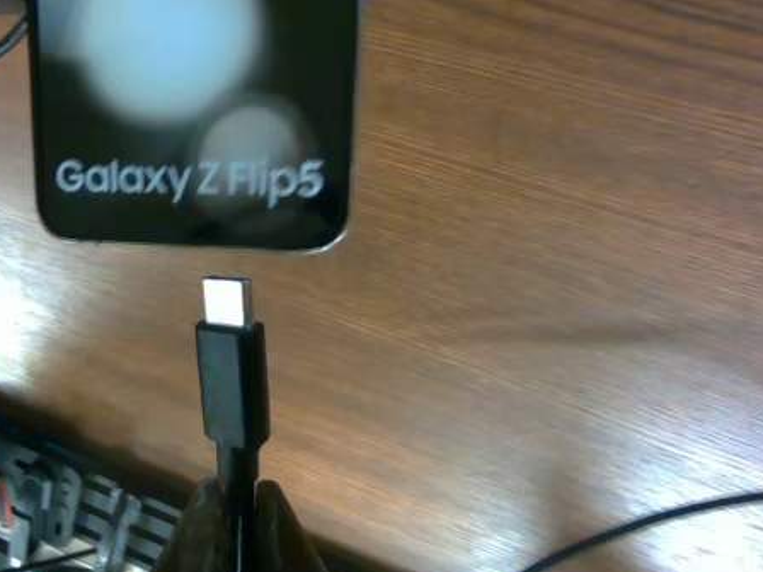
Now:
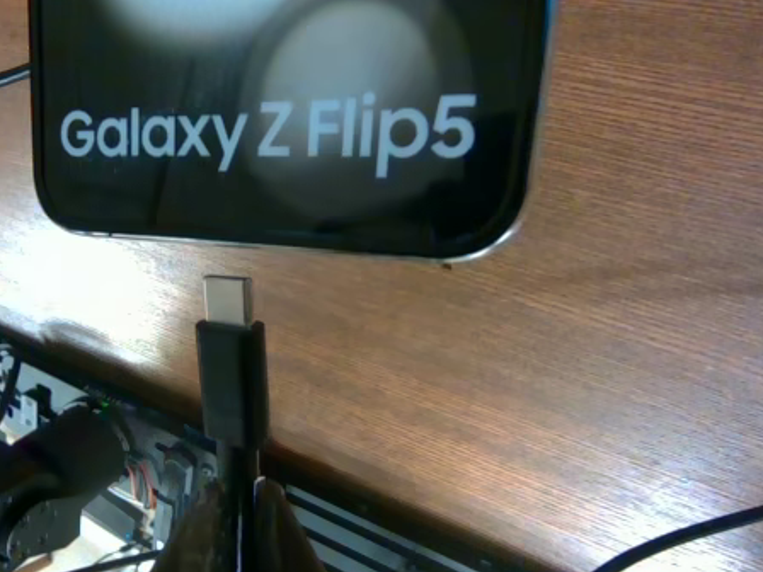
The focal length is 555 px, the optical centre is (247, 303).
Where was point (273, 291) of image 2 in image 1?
[132, 313]
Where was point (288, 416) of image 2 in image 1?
[148, 430]
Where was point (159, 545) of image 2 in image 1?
[14, 563]
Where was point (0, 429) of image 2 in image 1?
out of view
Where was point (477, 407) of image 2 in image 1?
[311, 418]
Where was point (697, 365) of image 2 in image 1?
[475, 378]
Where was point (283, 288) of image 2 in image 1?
[142, 309]
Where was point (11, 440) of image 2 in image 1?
out of view
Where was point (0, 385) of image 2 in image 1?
out of view
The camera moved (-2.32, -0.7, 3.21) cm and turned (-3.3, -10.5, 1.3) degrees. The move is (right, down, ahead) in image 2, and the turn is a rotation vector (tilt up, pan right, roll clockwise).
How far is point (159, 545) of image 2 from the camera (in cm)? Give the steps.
Match in image 1: (14, 563)
Lens distortion: small
Corrected for the turn = (14, 563) rotated by (3.3, 10.5, -1.3) degrees = (135, 516)
Disparity in y = 516 − 545 = -29 px
Pixels from centre = 516 − 303 = 213 px
Depth = (focal length × move down − pixels from centre × move ahead) / disparity = (555 × (-0.7) − 213 × 3.21) / (-29) = (-388.5 − 683.73) / (-29) = -1072.23 / (-29) = 37.0 cm
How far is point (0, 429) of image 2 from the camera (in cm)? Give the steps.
Match in image 1: out of view, so can't triangulate
Depth by eye ≈ 46.3 cm
